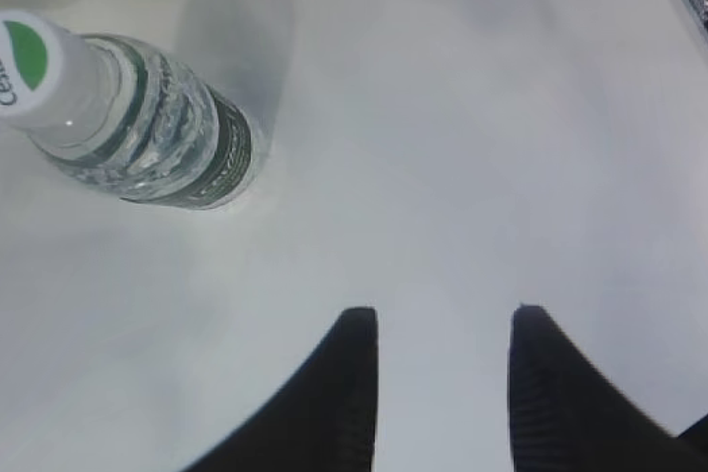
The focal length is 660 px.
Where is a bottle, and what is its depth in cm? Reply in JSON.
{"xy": [113, 111], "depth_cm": 22.5}
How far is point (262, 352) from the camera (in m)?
0.356
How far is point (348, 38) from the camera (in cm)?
37.2
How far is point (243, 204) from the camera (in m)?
0.363
